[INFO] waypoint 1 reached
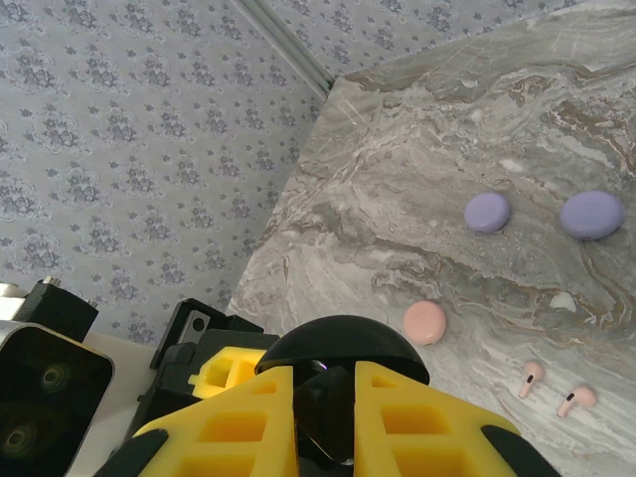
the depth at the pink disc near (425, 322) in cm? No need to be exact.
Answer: It's about 42 cm away.
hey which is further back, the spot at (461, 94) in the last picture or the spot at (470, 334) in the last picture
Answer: My answer is the spot at (461, 94) in the last picture.
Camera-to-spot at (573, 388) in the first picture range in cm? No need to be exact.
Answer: That's 32 cm.
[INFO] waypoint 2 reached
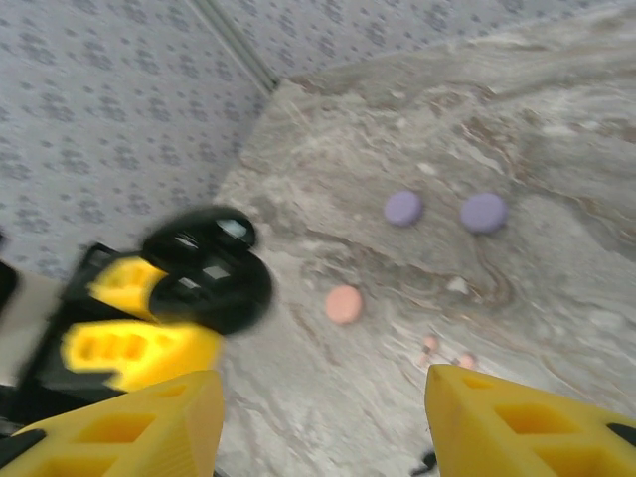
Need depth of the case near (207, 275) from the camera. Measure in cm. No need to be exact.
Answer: Roughly 14 cm from the viewpoint.
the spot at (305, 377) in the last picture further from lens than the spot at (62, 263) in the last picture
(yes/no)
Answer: No.
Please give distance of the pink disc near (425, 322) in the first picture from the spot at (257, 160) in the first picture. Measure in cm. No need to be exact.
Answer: It comes to 53 cm.
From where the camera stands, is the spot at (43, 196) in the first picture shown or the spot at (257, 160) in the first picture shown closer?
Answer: The spot at (43, 196) in the first picture shown is closest.
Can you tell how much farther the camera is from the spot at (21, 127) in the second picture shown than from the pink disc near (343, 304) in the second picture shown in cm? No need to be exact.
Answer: 12 cm more distance.
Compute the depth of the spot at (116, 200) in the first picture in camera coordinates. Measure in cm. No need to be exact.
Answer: Maybe 64 cm.
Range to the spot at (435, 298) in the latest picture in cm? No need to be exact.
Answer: It's about 43 cm away.
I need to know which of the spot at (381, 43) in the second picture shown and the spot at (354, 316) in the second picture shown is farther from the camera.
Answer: It would be the spot at (381, 43) in the second picture shown.
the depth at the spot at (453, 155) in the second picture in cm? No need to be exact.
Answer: 52 cm from the camera.
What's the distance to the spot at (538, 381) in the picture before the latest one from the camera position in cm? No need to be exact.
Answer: Depth: 34 cm.
